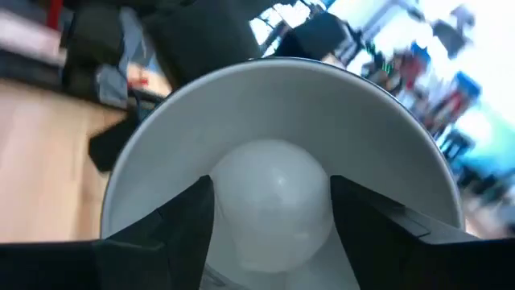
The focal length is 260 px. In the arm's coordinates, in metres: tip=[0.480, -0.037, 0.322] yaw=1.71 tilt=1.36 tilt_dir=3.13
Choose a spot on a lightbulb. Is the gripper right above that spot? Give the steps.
Lightbulb: pixel (273, 193)
Going straight down, the gripper lands at: (281, 189)
Gap right in the picture ≈ -0.003 m
Gap up in the picture ≈ -0.003 m
Picture right, in the arm's axes = (cos(yaw), sin(yaw)) = (cos(1.71), sin(1.71)) = (-0.139, 0.990)
Picture up, in the arm's axes = (-sin(yaw), cos(yaw)) = (-0.990, -0.139)
Move = gap right · picture right + gap up · picture up = -0.003 · (-0.139, 0.990) + (-0.003) · (-0.990, -0.139) = (0.003, -0.003) m
New position = tip + move = (0.480, -0.037) + (0.003, -0.003) = (0.483, -0.040) m
Distance to move = √(0.003² + (-0.003)²) = 0.004 m
Lined up (within 0.02 m)? 0.004 < 0.02, so yes
